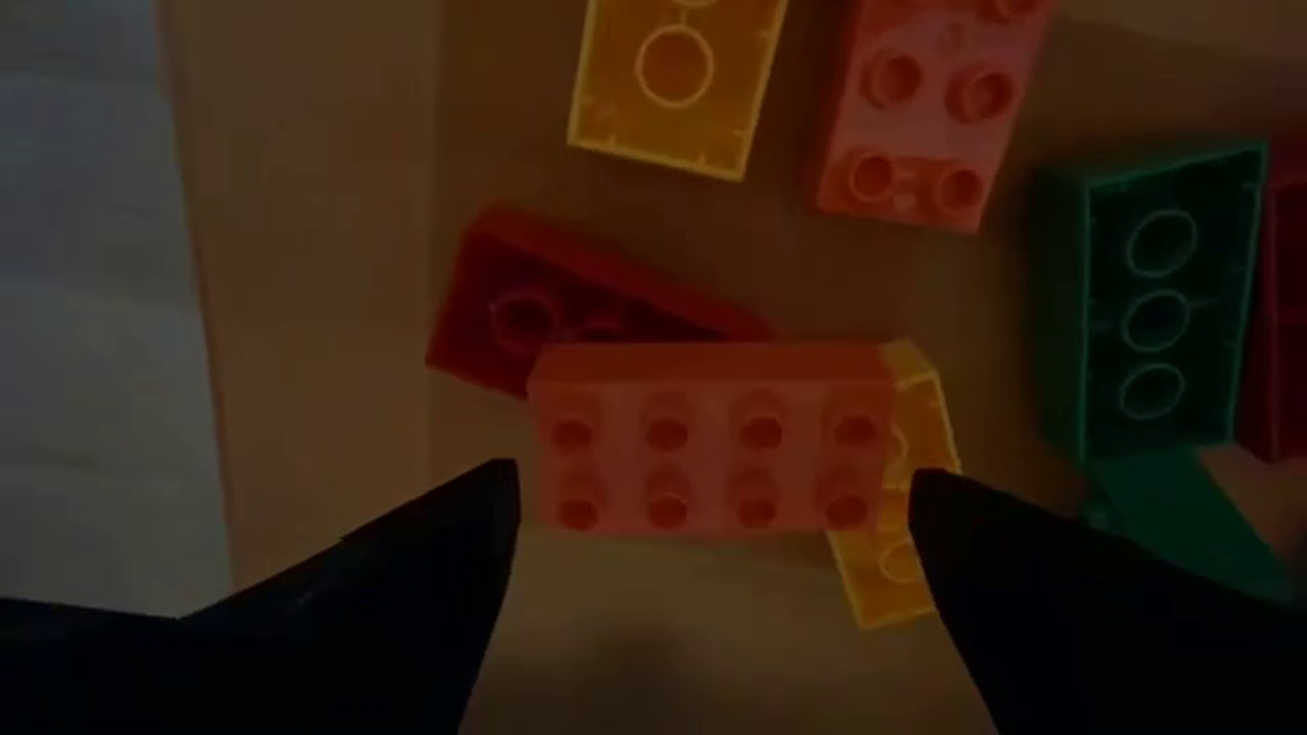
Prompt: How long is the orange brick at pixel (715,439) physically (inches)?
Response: 2.4

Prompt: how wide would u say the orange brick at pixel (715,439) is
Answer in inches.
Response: 1.4

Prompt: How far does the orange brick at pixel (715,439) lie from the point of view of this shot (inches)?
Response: 4.6

